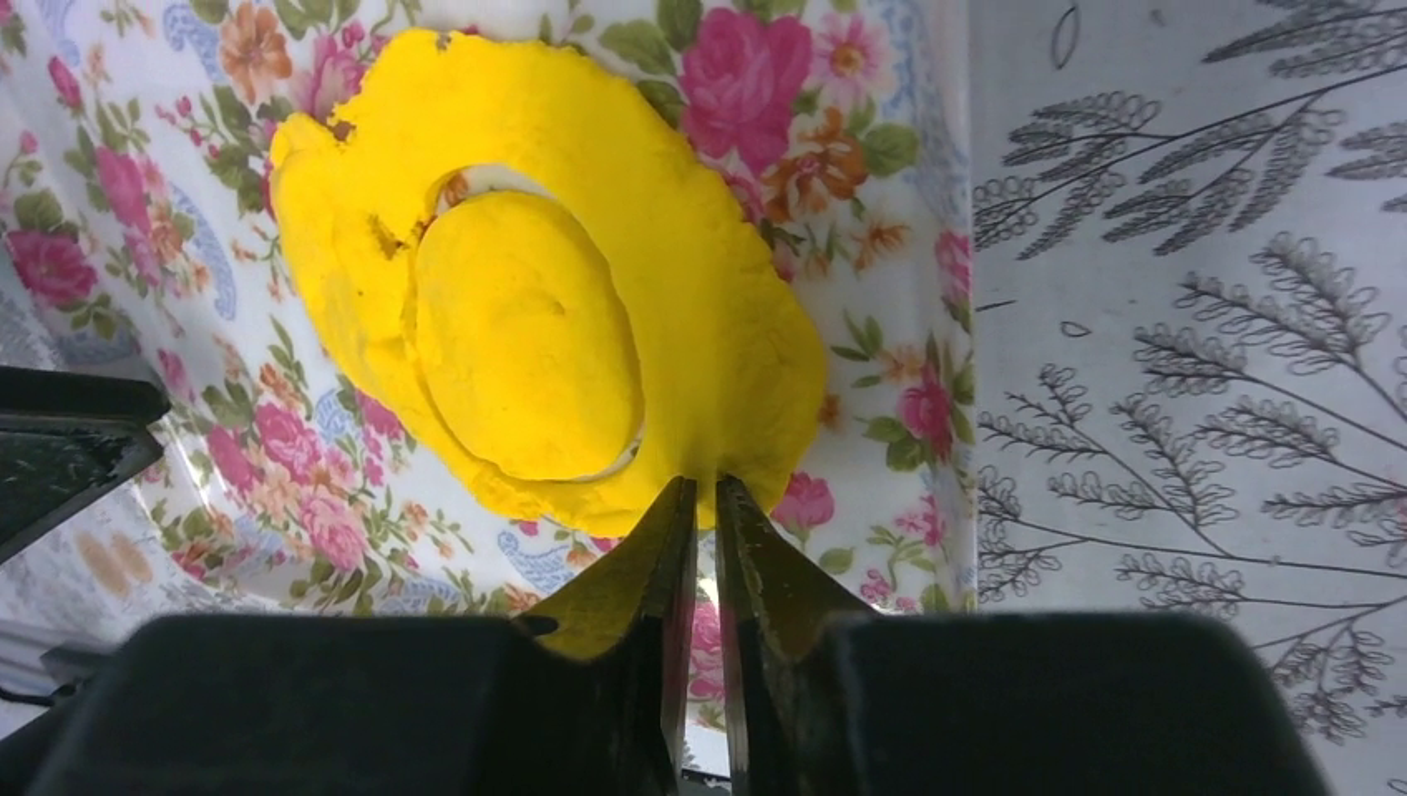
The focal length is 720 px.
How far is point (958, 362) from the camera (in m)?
0.12
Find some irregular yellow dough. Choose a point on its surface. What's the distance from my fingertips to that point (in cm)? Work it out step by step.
Where the fingertips would meet: pixel (706, 494), depth ≈ 14.9 cm
Irregular yellow dough: pixel (578, 315), depth ≈ 14.4 cm
Forward = object depth − fingertip depth = 14.4 − 14.9 = -0.5 cm
Right of the fingertips ≈ -2.6 cm
Down from the fingertips ≈ -3.6 cm
Total distance = √(forward² + right² + down²) = √((-0.5)² + (-2.6)² + (-3.6)²) = 4.5 cm
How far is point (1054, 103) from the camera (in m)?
0.10
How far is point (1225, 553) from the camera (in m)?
0.12
